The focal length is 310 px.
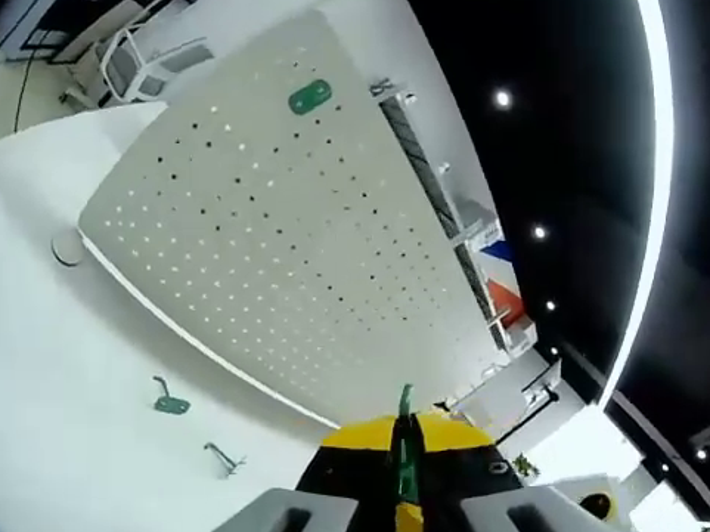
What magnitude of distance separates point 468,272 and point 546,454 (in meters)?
3.632

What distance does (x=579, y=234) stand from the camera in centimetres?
263.1

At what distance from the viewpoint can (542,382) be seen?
5.781ft

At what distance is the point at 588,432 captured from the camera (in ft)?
12.184

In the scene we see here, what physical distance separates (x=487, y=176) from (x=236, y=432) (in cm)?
354.0

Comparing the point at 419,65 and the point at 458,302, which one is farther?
the point at 419,65

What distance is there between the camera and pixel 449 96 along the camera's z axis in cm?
265.7

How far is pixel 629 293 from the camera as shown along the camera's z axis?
2310mm

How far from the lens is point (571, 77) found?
1.592m

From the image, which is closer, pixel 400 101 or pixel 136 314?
pixel 136 314

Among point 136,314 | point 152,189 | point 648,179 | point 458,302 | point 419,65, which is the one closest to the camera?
point 152,189

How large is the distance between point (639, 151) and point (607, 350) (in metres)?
3.113

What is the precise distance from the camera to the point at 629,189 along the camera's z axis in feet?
5.655

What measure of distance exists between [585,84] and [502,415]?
16.040 ft

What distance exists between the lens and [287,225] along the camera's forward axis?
1.142ft

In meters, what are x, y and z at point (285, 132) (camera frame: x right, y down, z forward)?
(-0.075, -0.136, 0.295)

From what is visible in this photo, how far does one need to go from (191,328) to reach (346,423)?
0.372m

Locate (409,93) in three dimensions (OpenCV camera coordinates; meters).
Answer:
(0.361, -1.265, 2.018)

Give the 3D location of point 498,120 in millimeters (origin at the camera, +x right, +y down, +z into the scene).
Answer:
(1394, -1488, 2660)

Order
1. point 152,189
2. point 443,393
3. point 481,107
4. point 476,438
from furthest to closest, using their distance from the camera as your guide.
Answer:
point 481,107 → point 443,393 → point 152,189 → point 476,438

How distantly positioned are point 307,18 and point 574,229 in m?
3.371

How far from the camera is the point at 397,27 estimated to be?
7.157 ft

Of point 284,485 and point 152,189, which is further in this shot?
point 284,485
